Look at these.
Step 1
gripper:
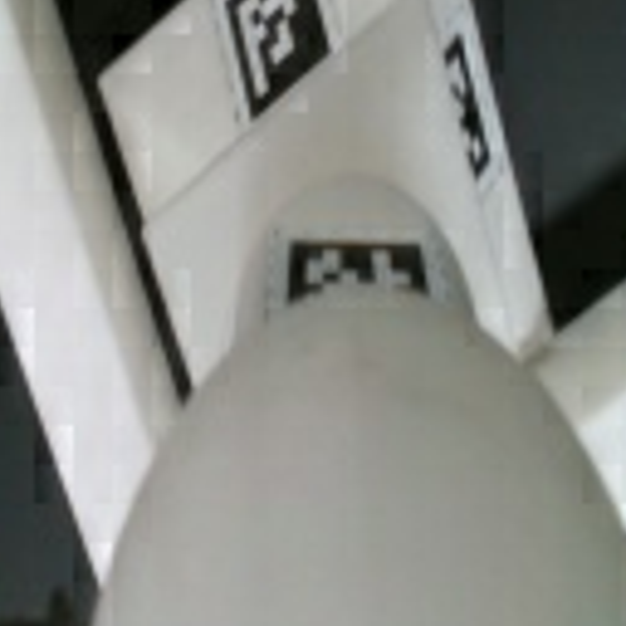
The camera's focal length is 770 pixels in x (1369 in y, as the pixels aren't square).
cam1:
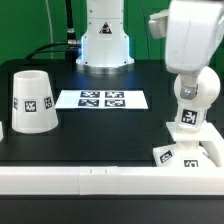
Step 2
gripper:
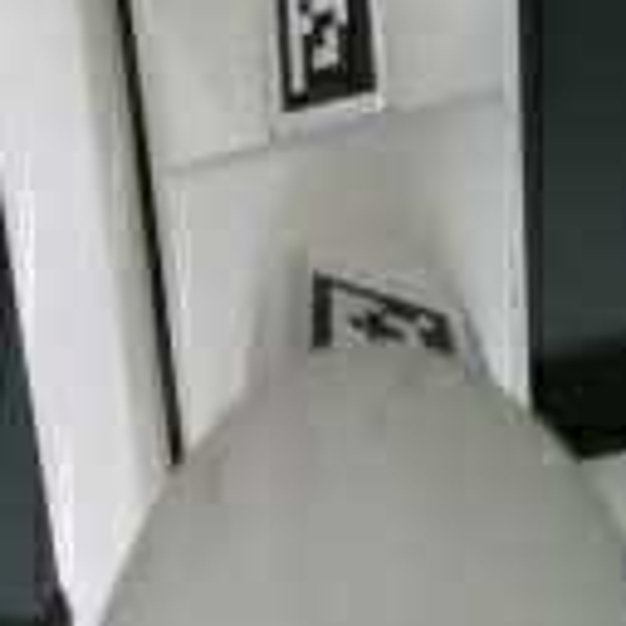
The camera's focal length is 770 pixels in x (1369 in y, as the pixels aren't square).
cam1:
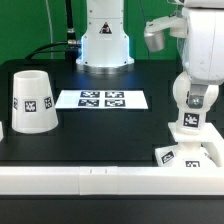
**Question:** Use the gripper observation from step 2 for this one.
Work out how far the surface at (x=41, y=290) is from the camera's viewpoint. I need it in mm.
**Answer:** Somewhere near 162 millimetres.

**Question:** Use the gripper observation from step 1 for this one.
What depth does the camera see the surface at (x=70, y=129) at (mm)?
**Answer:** It's about 176 millimetres away.

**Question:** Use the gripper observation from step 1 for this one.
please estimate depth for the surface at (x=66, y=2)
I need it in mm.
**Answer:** The depth is 189 millimetres.

